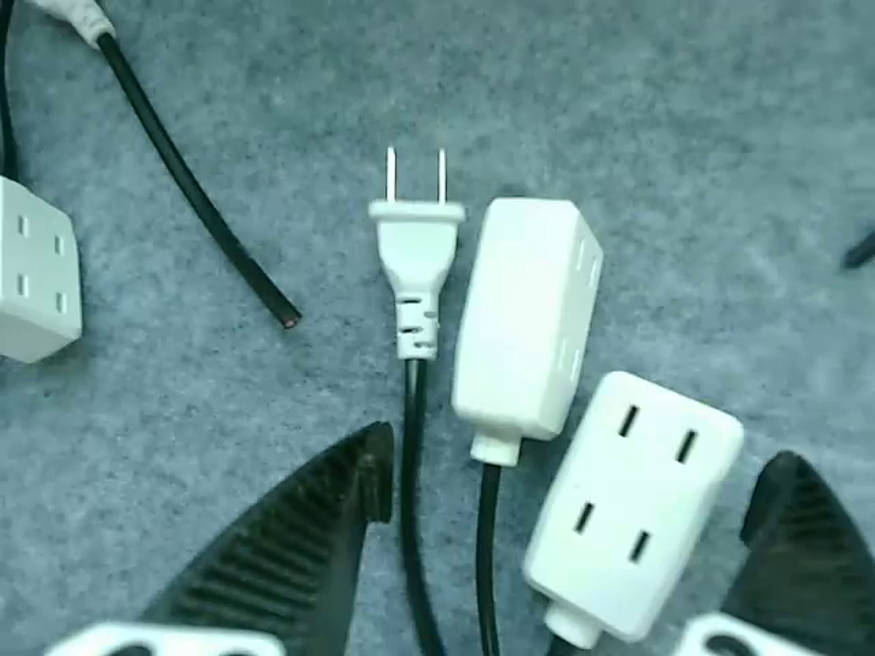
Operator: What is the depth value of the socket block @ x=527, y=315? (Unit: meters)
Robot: about 0.129 meters
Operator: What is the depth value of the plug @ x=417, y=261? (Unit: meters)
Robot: about 0.152 meters
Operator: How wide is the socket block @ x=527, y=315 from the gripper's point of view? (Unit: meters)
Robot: about 0.028 meters
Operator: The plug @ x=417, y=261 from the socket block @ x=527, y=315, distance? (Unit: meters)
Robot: about 0.036 meters
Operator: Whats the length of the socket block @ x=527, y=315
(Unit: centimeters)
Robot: about 5.8 centimeters
